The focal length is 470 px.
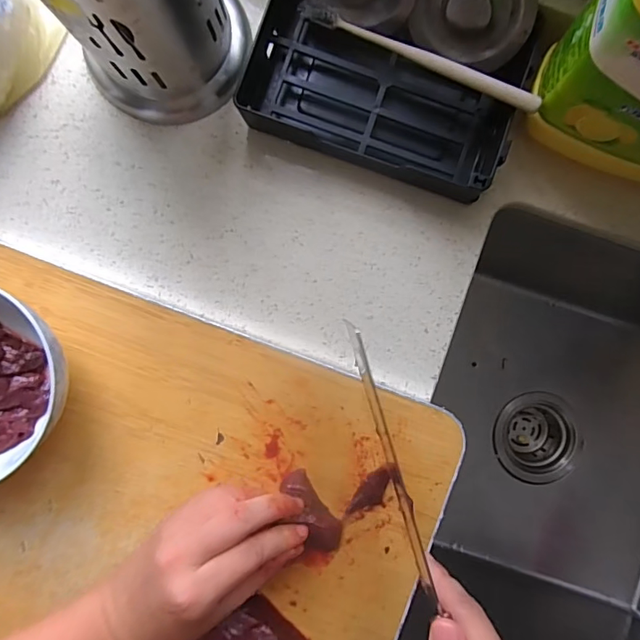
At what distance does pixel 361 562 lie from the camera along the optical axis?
1.112 feet

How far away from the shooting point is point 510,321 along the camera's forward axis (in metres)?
0.56

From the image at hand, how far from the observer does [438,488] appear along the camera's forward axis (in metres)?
0.34

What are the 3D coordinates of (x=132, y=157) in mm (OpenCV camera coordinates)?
(-138, -121, 366)

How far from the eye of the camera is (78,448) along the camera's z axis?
1.147 ft

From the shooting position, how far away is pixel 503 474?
55.8 cm

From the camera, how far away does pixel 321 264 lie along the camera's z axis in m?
0.36

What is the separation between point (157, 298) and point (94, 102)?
0.15 metres

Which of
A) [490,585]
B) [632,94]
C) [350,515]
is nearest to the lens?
[632,94]

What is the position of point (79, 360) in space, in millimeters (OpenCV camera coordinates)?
(-169, 29, 352)

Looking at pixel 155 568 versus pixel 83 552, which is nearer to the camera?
pixel 155 568

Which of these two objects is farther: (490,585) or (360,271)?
(490,585)

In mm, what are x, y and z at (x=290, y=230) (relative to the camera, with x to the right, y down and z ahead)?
(-21, -67, 359)

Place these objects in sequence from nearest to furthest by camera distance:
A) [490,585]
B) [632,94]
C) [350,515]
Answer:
[632,94], [350,515], [490,585]

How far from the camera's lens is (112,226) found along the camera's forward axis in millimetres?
367

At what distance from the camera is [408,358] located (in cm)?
35.3

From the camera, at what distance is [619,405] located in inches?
24.58

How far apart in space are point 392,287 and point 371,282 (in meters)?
0.02

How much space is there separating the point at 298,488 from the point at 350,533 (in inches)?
2.10

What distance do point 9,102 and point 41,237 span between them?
0.325 feet

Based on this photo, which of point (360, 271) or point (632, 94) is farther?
point (360, 271)

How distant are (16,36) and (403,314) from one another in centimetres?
33.4

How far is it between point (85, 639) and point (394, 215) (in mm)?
333
